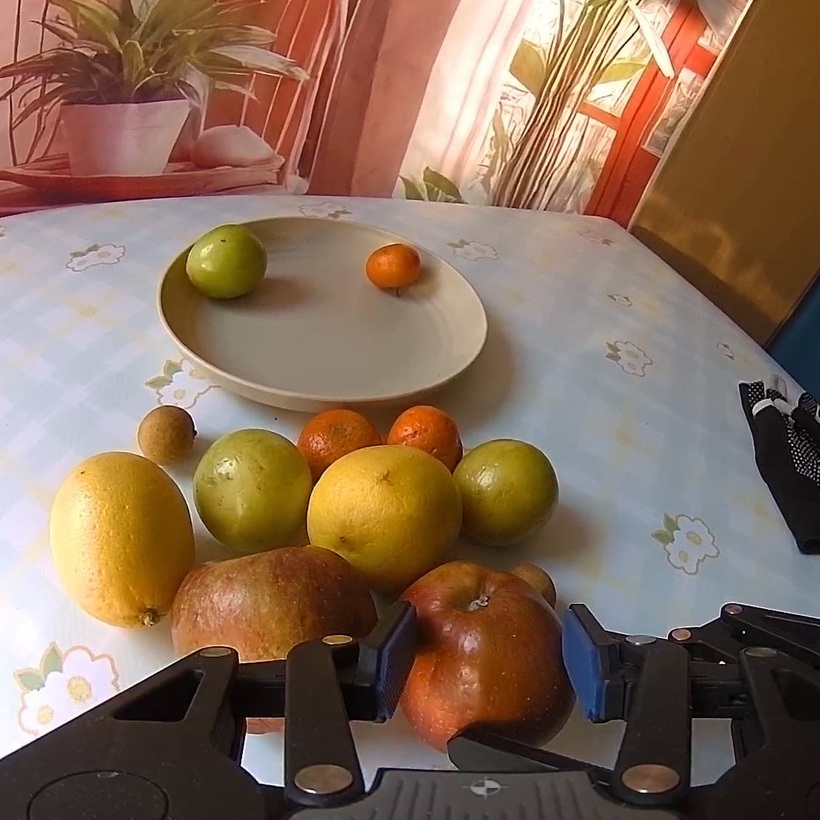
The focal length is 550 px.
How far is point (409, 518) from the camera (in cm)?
18.3
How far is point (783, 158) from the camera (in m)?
0.633
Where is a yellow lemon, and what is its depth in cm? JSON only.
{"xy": [119, 526], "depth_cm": 14.2}
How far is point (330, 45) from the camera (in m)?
0.412
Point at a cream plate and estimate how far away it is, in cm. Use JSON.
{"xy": [318, 338], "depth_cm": 30.3}
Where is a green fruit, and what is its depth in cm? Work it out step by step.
Pixel: (507, 482)
Opposite edges: (499, 439), (515, 543)
Apparent size = √((515 − 499)² + (543 − 439)²) = 105 px
Physical size ≈ 4.4 cm
Distance from the camera = focal length × physical size / apparent size = 550 × 4.4 / 105 = 23.0 cm
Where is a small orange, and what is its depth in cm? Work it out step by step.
Pixel: (425, 428)
Opposite edges: (397, 419), (461, 447)
Apparent size = √((461 − 397)² + (447 − 419)²) = 70 px
Physical size ≈ 3.1 cm
Distance from the camera = focal length × physical size / apparent size = 550 × 3.1 / 70 = 24.4 cm
